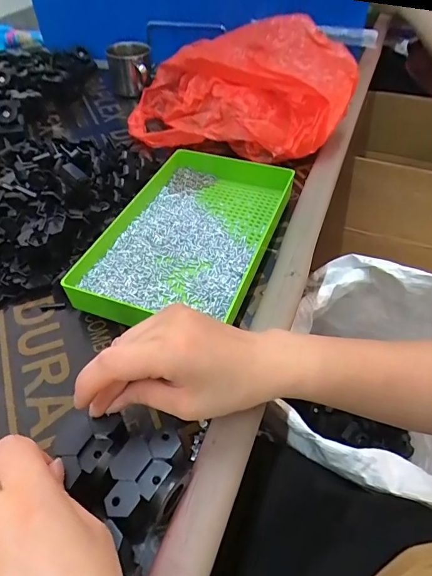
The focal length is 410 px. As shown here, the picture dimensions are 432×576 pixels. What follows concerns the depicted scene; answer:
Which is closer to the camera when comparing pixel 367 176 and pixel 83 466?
pixel 83 466

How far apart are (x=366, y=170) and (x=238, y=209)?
0.39 meters

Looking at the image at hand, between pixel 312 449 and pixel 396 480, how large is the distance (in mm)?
94

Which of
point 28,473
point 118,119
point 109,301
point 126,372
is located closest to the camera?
point 28,473

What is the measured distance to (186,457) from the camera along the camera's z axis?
0.941 ft

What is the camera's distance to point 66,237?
42.0cm

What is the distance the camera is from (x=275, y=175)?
465 mm

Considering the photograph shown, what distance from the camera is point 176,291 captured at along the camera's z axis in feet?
1.22

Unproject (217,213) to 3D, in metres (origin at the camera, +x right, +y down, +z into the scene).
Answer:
(0.002, -0.082, 0.449)

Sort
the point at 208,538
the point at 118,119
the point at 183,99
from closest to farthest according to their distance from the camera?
1. the point at 208,538
2. the point at 183,99
3. the point at 118,119

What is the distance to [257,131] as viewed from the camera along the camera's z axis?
0.51m

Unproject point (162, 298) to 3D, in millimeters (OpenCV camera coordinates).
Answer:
(-48, 9, 367)

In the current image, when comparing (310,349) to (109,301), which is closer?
(310,349)

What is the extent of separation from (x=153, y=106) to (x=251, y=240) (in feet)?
1.14

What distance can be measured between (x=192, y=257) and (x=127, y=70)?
0.43m

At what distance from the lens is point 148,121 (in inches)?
24.36

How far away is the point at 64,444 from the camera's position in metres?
0.29

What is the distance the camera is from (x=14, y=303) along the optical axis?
0.39 m

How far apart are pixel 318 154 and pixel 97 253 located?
1.012ft

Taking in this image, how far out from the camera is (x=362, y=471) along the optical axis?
1.487 ft

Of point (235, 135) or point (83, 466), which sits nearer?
point (83, 466)

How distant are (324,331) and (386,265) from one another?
26.9cm

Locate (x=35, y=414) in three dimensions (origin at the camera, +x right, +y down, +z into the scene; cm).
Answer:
(-13.6, 9.6, 30.7)
